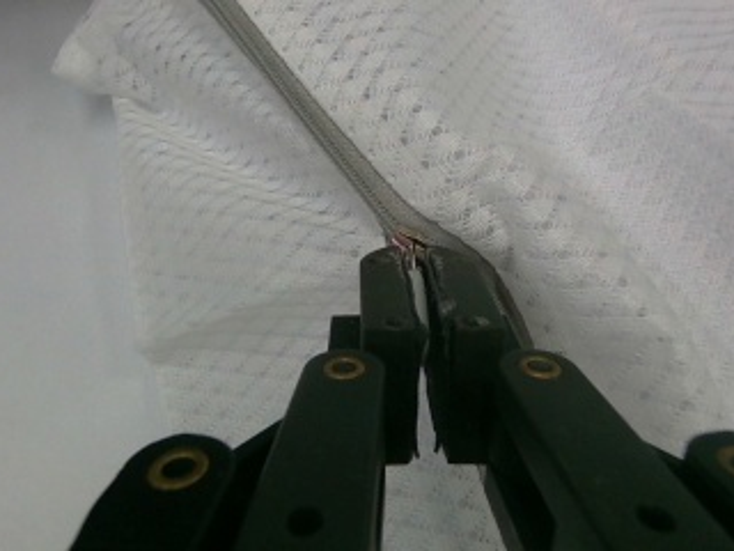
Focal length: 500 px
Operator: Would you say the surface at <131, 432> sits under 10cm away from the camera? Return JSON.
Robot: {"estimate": false}
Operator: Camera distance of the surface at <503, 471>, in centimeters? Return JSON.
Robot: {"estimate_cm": 7.2}
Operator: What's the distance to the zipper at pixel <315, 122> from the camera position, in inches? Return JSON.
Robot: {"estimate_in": 4.6}
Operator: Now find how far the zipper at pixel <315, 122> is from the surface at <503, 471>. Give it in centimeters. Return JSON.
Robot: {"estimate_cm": 8.4}
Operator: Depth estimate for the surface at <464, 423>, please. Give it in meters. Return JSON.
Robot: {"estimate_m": 0.078}
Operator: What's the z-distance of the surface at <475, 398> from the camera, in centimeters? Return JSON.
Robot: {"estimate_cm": 7.7}
